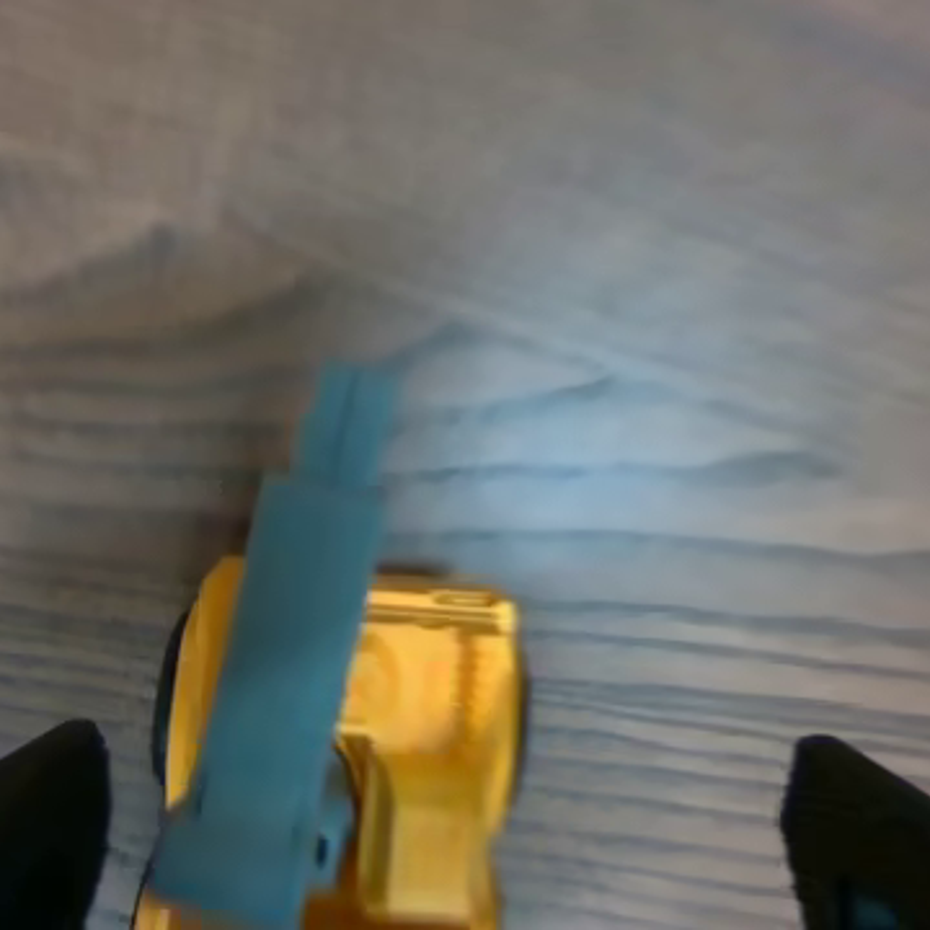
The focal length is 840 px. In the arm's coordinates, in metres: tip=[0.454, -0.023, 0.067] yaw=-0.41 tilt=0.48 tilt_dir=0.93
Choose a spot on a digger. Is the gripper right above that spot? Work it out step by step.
Digger: pixel (396, 750)
Where the gripper would land: (429, 712)
Offset right in the picture ≈ -0.005 m
Offset up in the picture ≈ -0.004 m
Picture right, in the arm's axes = (cos(yaw), sin(yaw)) = (cos(-0.41), sin(-0.41)) = (0.917, -0.399)
Picture up, in the arm's axes = (-sin(yaw), cos(yaw)) = (0.399, 0.917)
Move = offset right × picture right + offset up × picture up = -0.005 × (0.917, -0.399) + (-0.004) × (0.399, 0.917) = (-0.006, -0.002) m
New position = tip + move = (0.454, -0.023) + (-0.006, -0.002) = (0.448, -0.025) m
Distance to move = √((-0.006)² + (-0.002)²) = 0.006 m
Lined up (within 0.02 m)? 0.006 < 0.02, so yes
